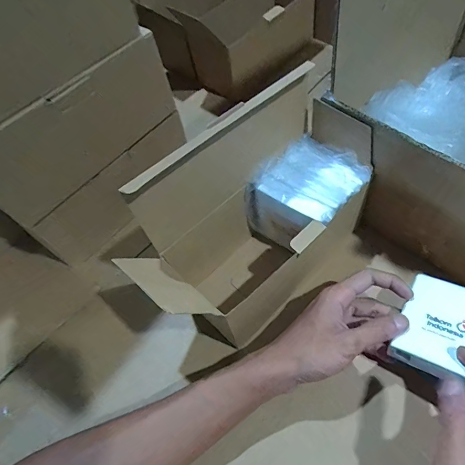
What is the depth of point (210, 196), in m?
0.310
